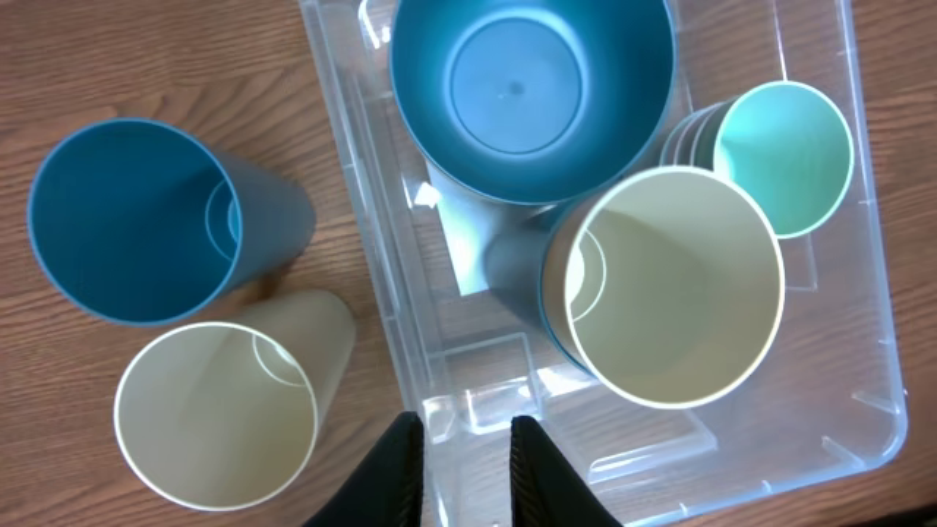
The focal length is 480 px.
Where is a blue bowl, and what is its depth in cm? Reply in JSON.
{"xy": [532, 81], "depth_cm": 33.8}
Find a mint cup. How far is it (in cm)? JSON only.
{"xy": [782, 151], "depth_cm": 26.8}
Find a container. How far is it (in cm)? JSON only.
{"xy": [805, 429], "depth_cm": 30.9}
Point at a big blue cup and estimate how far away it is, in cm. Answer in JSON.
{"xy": [164, 221], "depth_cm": 29.5}
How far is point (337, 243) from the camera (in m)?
0.376
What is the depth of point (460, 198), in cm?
37.2
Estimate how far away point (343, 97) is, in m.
0.236
